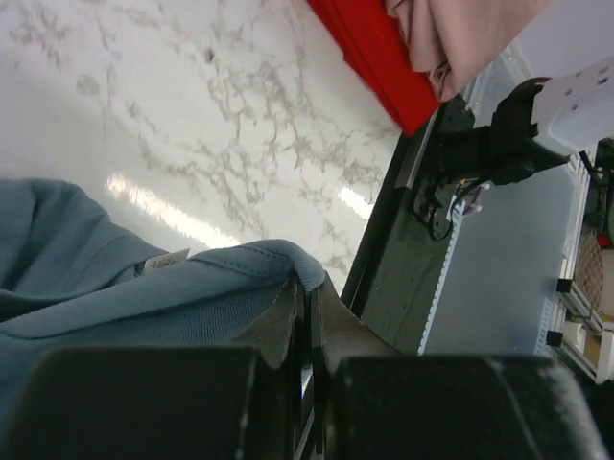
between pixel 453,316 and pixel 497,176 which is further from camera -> I'd go with pixel 453,316.
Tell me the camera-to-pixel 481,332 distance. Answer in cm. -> 56.9 centimeters from the camera.
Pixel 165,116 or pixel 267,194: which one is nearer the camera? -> Pixel 165,116, it seems.
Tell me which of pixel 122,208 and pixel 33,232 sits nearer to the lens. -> Closer: pixel 33,232
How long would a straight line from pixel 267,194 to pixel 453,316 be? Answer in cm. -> My estimate is 33.7 centimeters.
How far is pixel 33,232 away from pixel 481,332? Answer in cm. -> Around 56.9 centimeters, point to point.
